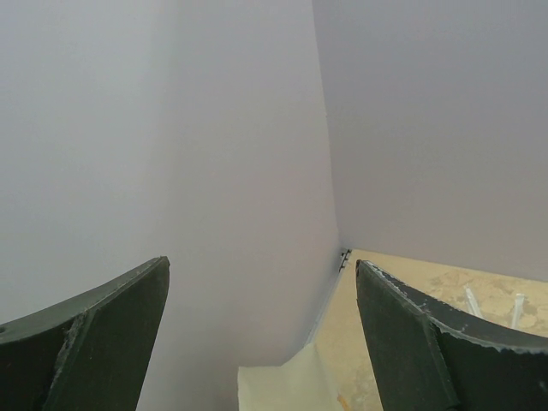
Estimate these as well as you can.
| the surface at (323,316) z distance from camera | 30.8 in. |
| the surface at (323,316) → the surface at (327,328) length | 1.4 in. |
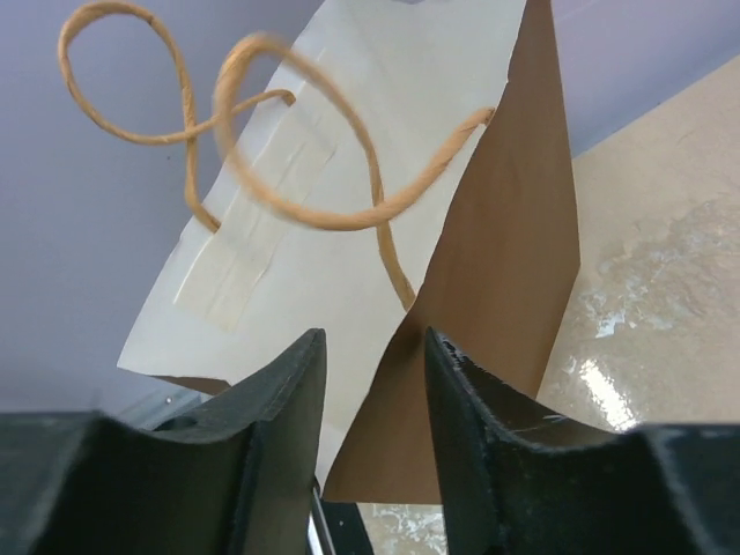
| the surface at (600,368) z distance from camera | 13.8 in. |
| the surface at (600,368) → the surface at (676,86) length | 11.7 in. |
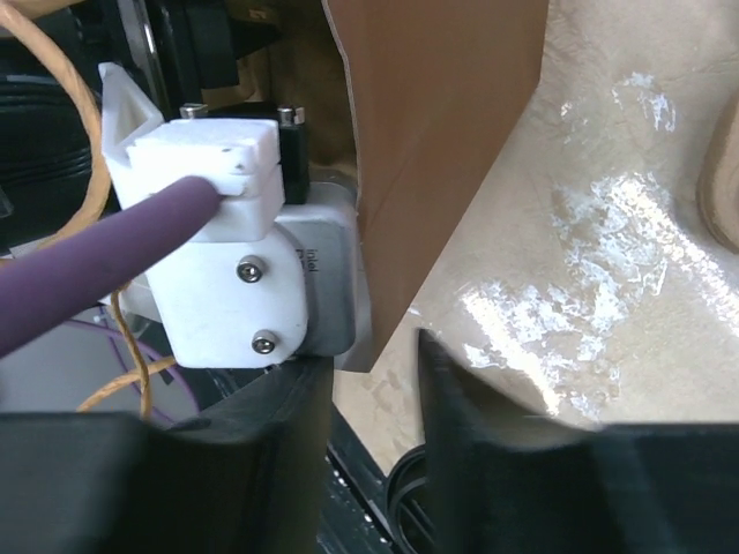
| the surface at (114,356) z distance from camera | 21.5 in. |
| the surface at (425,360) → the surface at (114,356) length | 21.5 in. |
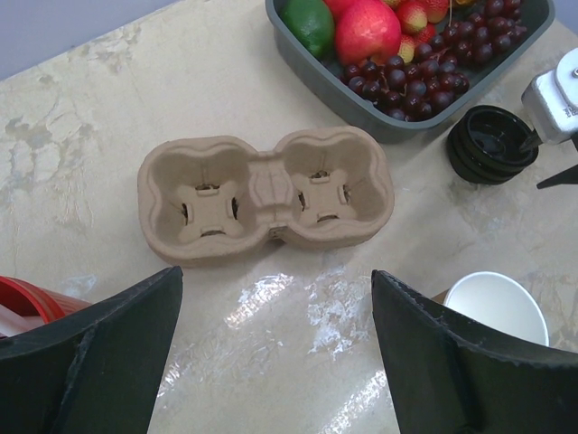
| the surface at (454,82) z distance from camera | 15.9 in. |
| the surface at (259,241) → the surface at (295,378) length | 5.4 in. |
